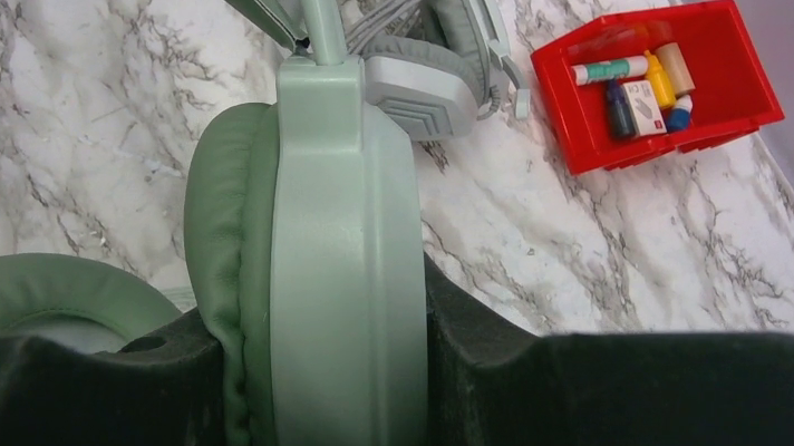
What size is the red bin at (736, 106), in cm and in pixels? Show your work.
True size: about 18.8 cm
Edge pixels: (544, 107), (757, 58)
Size in the image = sqrt((757 - 544)^2 + (107 - 58)^2) = 219 px
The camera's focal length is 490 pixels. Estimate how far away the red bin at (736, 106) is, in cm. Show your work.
Distance from the camera = focal length * true size / size in the image = 490 * 18.8 / 219 = 42.1 cm
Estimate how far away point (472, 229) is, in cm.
42.3
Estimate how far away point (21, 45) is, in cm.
39.7
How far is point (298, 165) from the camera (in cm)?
8.6
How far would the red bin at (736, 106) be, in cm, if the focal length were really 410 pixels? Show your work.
Distance from the camera = focal length * true size / size in the image = 410 * 18.8 / 219 = 35.2 cm
